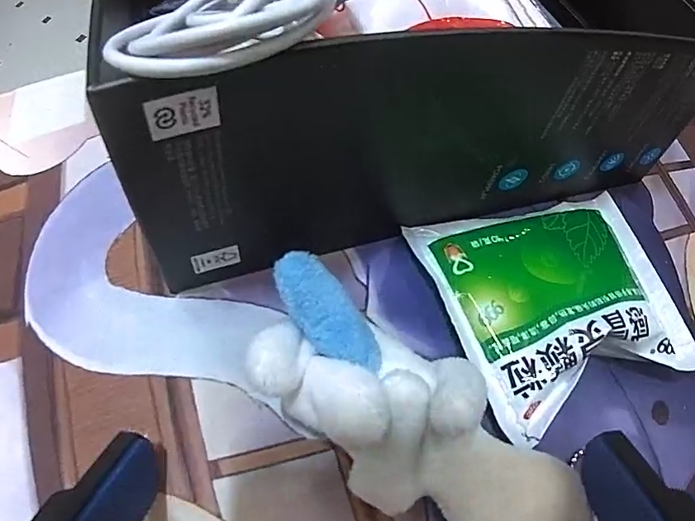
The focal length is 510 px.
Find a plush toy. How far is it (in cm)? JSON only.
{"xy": [404, 416], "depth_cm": 9.3}
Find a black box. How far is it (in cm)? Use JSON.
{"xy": [335, 143], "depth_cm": 10.2}
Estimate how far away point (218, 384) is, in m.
0.124
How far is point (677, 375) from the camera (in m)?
0.144
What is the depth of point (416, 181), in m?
0.125
